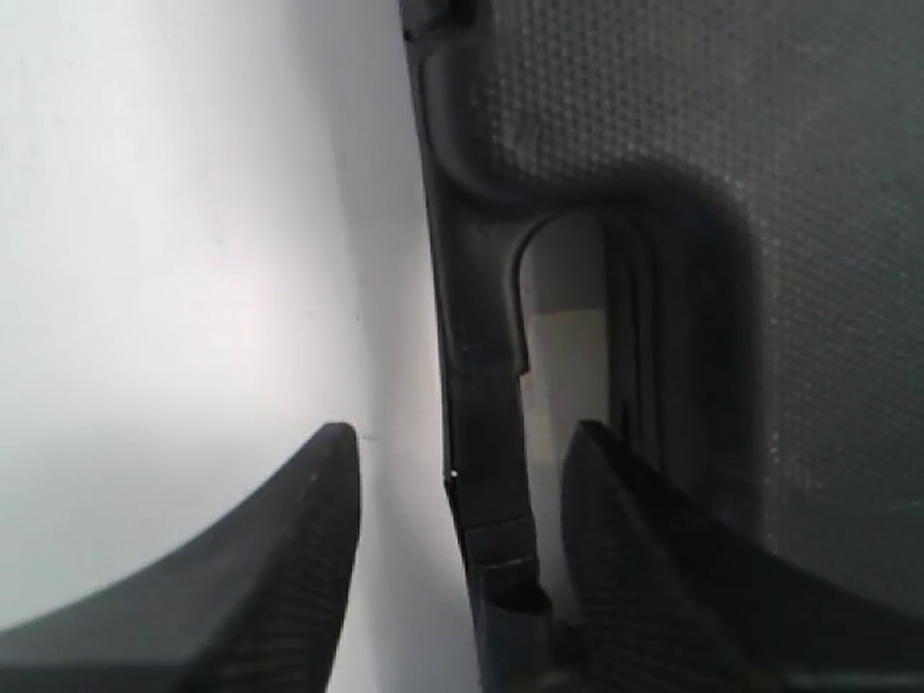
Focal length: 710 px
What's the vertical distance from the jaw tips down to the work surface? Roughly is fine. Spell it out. Six centimetres
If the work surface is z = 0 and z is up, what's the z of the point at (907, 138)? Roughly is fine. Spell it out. Six centimetres
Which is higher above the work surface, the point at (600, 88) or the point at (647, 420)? The point at (600, 88)
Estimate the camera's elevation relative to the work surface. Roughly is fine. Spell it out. Seventeen centimetres
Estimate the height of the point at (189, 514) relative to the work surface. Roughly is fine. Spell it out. Zero centimetres
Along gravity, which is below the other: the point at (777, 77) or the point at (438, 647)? The point at (438, 647)
